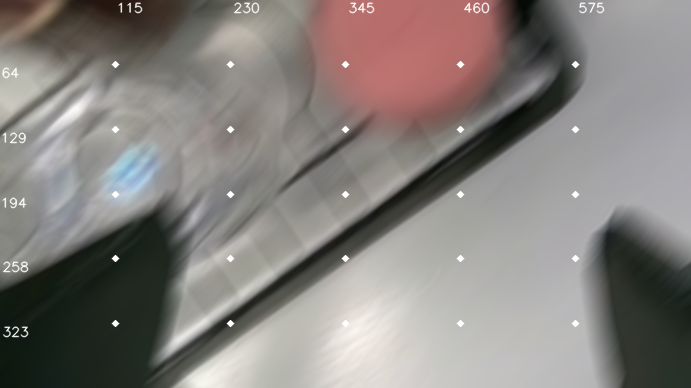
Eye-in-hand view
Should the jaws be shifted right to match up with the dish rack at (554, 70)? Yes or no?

Yes

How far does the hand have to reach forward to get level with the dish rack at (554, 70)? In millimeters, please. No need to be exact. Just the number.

158

